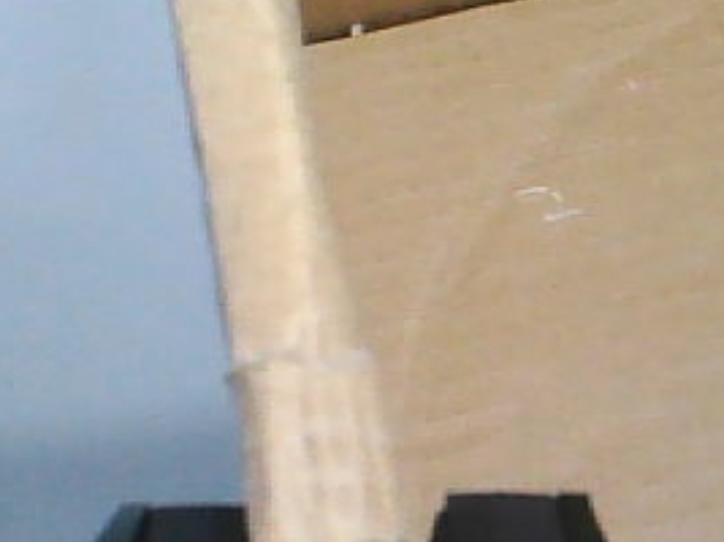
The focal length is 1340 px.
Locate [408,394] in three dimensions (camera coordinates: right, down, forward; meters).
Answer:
(0.010, 0.027, 0.299)

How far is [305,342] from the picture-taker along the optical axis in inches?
4.34

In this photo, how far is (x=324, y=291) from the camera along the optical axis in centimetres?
11.4

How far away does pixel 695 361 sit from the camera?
308 mm

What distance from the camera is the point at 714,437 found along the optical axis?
0.30 m

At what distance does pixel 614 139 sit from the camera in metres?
0.33

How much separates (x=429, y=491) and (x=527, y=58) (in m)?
0.12

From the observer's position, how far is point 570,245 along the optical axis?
0.32 meters

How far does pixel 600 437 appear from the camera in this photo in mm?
300

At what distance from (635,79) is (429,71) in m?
0.05

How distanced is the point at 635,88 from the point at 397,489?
0.12 m

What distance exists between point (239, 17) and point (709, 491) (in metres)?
0.21

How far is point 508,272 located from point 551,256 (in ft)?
0.04

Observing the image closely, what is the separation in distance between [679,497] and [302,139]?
20.4cm

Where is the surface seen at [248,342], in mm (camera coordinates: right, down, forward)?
(-9, 6, 110)

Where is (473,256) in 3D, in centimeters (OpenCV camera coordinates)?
(2.6, -0.4, 31.8)

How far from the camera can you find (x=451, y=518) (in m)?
0.11

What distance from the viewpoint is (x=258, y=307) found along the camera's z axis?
0.11 meters
